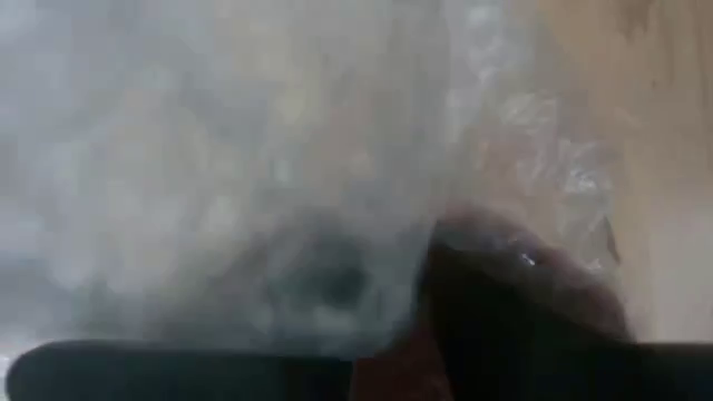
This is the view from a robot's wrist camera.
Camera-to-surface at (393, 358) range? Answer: 136mm
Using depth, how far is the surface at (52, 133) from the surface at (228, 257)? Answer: 74mm
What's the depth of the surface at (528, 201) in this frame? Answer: 148mm
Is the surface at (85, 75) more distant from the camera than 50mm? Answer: yes
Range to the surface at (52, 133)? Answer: 125mm
